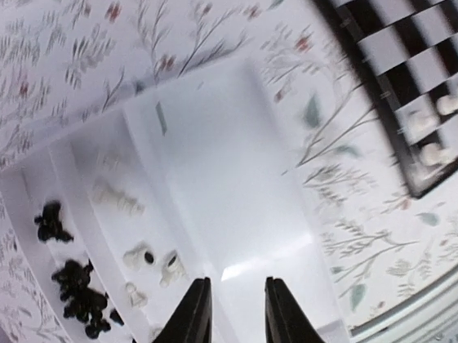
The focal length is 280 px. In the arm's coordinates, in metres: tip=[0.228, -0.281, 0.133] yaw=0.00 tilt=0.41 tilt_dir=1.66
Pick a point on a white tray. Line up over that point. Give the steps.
White tray: pixel (199, 144)
Going straight down, the gripper lands at: (245, 207)
Gap right in the picture ~ -0.036 m
Gap up in the picture ~ 0.051 m
Picture right, in the arm's axes = (cos(yaw), sin(yaw)) = (cos(0.00), sin(0.00)) = (1.000, 0.000)
Picture up, in the arm's axes = (-sin(yaw), cos(yaw)) = (0.000, 1.000)
Move = gap right * picture right + gap up * picture up = -0.036 * (1.000, 0.000) + 0.051 * (0.000, 1.000) = (-0.036, 0.051) m
Target = tip + move = (0.228, -0.281) + (-0.036, 0.051) = (0.192, -0.230) m
Length of the move = sqrt((-0.036)**2 + 0.051**2) = 0.062 m
Lined up already (within 0.02 m)? 0.062 >= 0.02, so no
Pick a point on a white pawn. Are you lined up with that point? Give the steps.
White pawn: pixel (137, 298)
Going straight down, the gripper lands at: (245, 207)
Gap right in the picture ~ -0.101 m
Gap up in the picture ~ -0.095 m
Picture right, in the arm's axes = (cos(yaw), sin(yaw)) = (cos(0.00), sin(0.00)) = (1.000, 0.000)
Picture up, in the arm's axes = (-sin(yaw), cos(yaw)) = (0.000, 1.000)
Move = gap right * picture right + gap up * picture up = -0.101 * (1.000, 0.000) + (-0.095) * (0.000, 1.000) = (-0.101, -0.095) m
Target = tip + move = (0.228, -0.281) + (-0.101, -0.095) = (0.127, -0.376) m
Length of the move = sqrt((-0.101)**2 + (-0.095)**2) = 0.139 m
Lined up (within 0.02 m)? 0.139 >= 0.02, so no
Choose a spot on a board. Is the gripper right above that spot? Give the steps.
Board: pixel (415, 20)
Going straight down, the gripper lands at: (245, 207)
Gap right in the picture ~ 0.149 m
Gap up in the picture ~ 0.159 m
Picture right, in the arm's axes = (cos(yaw), sin(yaw)) = (cos(0.00), sin(0.00)) = (1.000, 0.000)
Picture up, in the arm's axes = (-sin(yaw), cos(yaw)) = (0.000, 1.000)
Move = gap right * picture right + gap up * picture up = 0.149 * (1.000, 0.000) + 0.159 * (0.000, 1.000) = (0.149, 0.159) m
Target = tip + move = (0.228, -0.281) + (0.149, 0.159) = (0.377, -0.122) m
Length of the move = sqrt(0.149**2 + 0.159**2) = 0.218 m
Lined up (within 0.02 m)? 0.218 >= 0.02, so no
